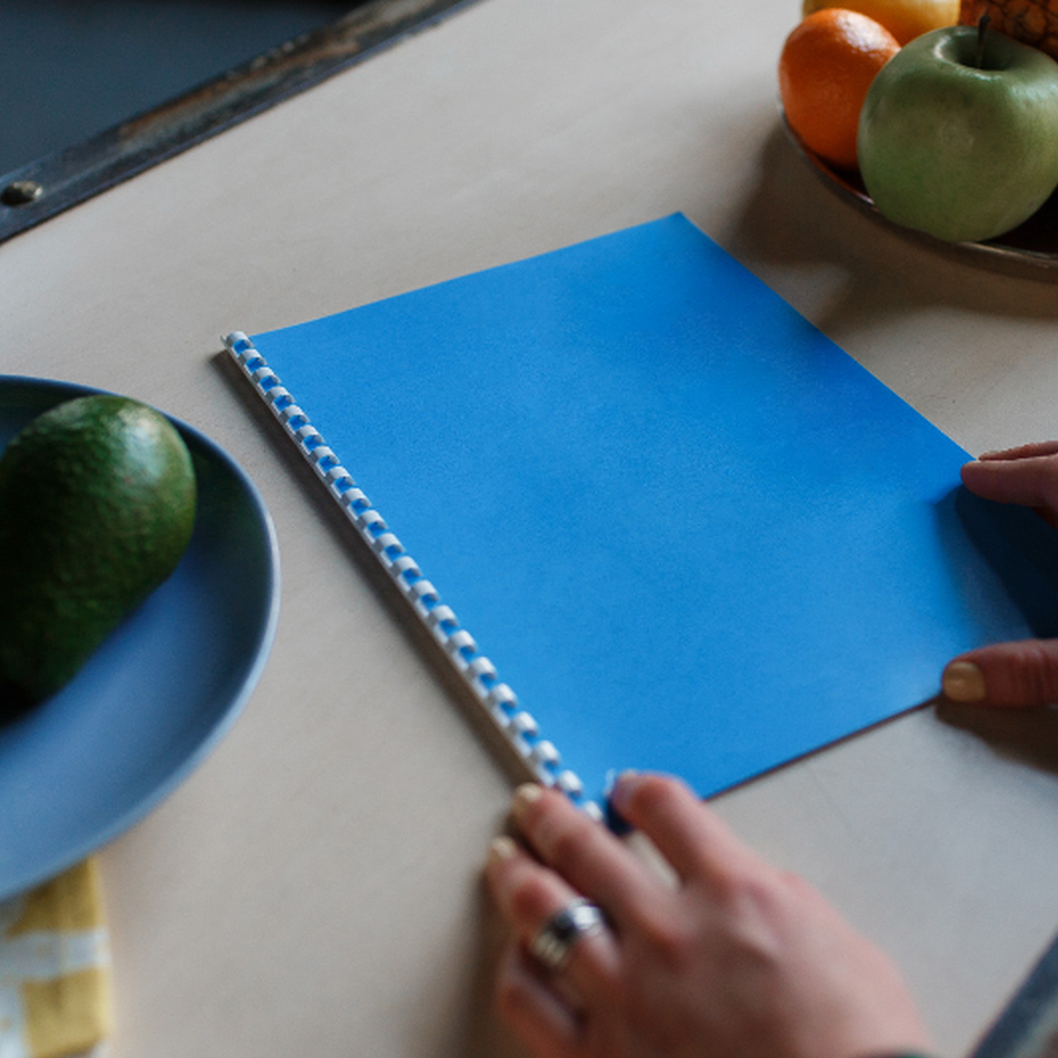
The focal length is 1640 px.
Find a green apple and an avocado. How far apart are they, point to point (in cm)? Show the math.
Green apple: at (965, 133), depth ≈ 60.2 cm
Avocado: at (76, 534), depth ≈ 44.8 cm
Gap across the image ≈ 30.6 cm
Depth gap = 60.2 − 44.8 = 15.4 cm
Straight-line distance = √(gap across the image² + depth gap²) = √(30.6² + 15.4²) = 34.3 cm
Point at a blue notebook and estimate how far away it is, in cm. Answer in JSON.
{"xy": [656, 509], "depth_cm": 54.1}
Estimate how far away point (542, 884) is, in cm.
42.5
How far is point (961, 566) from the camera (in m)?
0.527
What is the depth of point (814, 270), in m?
0.653
